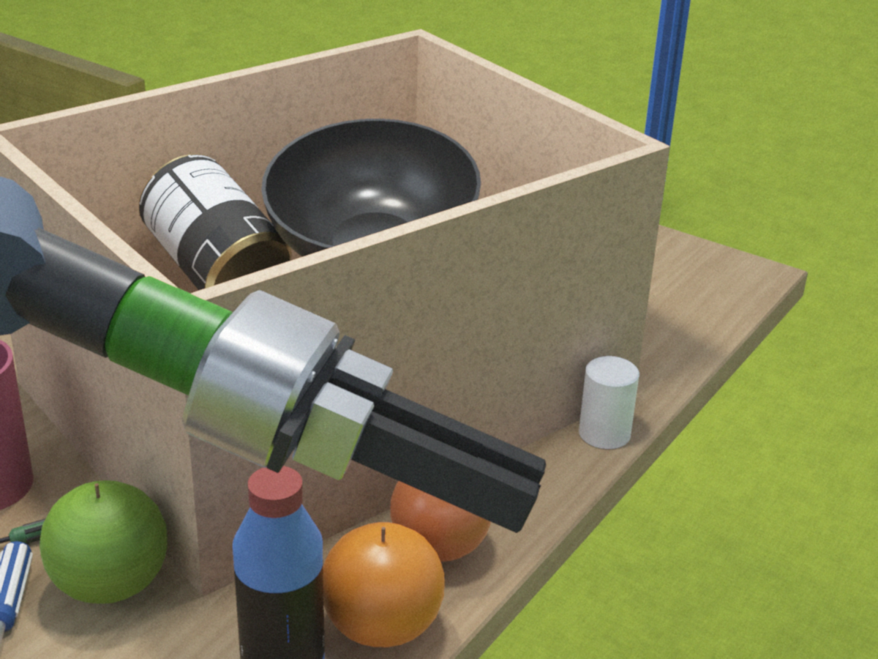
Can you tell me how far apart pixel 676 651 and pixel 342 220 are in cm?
107.1

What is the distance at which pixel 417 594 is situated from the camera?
30.58 inches

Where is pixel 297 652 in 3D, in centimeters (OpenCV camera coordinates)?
(-8.3, 18.9, 75.5)

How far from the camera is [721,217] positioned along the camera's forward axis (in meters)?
3.00

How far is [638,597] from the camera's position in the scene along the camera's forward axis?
192.3cm

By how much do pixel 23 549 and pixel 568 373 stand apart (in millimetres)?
412

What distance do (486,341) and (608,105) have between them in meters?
2.74

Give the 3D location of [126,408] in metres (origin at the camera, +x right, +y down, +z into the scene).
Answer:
(-0.206, 0.052, 0.850)

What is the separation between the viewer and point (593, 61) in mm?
3831

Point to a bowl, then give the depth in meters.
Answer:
(364,181), 1.024 meters

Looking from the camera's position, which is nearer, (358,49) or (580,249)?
(580,249)

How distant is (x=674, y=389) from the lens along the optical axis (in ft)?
3.50

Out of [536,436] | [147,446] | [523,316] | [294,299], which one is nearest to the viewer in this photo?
[294,299]

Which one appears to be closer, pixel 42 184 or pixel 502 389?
pixel 42 184

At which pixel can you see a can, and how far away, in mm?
[208,222], 940 mm

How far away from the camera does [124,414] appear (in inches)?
33.73

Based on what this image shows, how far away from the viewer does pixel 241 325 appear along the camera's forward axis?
0.56 meters

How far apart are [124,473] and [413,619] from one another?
9.68 inches

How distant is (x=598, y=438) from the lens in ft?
3.24
